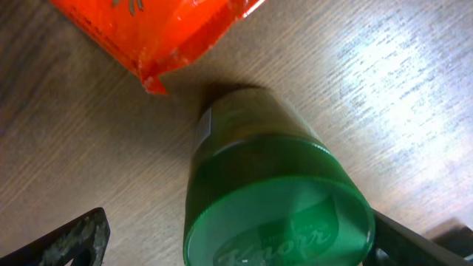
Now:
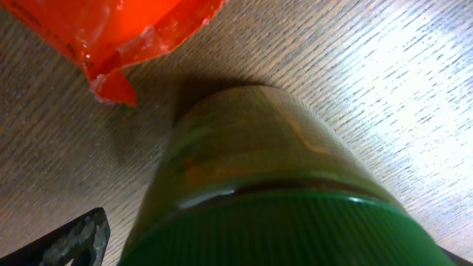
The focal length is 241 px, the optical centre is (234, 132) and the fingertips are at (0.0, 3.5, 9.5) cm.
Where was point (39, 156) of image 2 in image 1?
[90, 133]
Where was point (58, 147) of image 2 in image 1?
[105, 126]
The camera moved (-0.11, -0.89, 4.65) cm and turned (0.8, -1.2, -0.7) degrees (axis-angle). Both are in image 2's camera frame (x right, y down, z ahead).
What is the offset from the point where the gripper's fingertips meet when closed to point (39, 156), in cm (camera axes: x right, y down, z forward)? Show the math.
Same point in image 1: (90, 133)
Lens distortion: small
Corrected for the turn = (90, 133) rotated by (-0.8, 1.2, 0.7) degrees = (97, 135)
Shift in x = 97 − 39 = 58 px
Pixels from centre = 97 − 234 = -137 px
Depth = (focal length × move right − pixels from centre × move ahead) ÷ shift = (241 × (-0.11) − (-137) × 4.65) ÷ 58 = (-26.51 − (-637.05)) ÷ 58 = 610.54 ÷ 58 = 10.5 cm
Right of the camera = (x − centre x) × depth ÷ focal length = (39 − 234) × 10.5 ÷ 241 = -8.5 cm
Down from the camera = (y − centre y) × depth ÷ focal length = (156 − 132) × 10.5 ÷ 241 = 1.0 cm
Offset = (right, down, depth) − fingertips = (-8.5, 1.0, 10.5) − (0.0, 3.5, 9.5) = (-8.5, -2.5, 1.0) cm
Between the fingers? no
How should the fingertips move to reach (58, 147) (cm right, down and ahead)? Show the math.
Same point in image 1: (105, 126)
Lens distortion: small
Corrected for the turn = (105, 126) rotated by (-0.8, 1.2, 0.7) degrees = (112, 128)
Shift in x = 112 − 58 = 54 px
Pixels from centre = 112 − 234 = -122 px
Depth = (focal length × move right − pixels from centre × move ahead) ÷ shift = (241 × (-0.11) − (-122) × 4.65) ÷ 54 = (-26.51 − (-567.3)) ÷ 54 = 540.79 ÷ 54 = 10.0 cm
Right of the camera = (x − centre x) × depth ÷ focal length = (58 − 234) × 10.0 ÷ 241 = -7.3 cm
Down from the camera = (y − centre y) × depth ÷ focal length = (147 − 132) × 10.0 ÷ 241 = 0.6 cm
Offset = (right, down, depth) − fingertips = (-7.3, 0.6, 10.0) − (0.0, 3.5, 9.5) = (-7.3, -2.9, 0.5) cm
Between the fingers? no
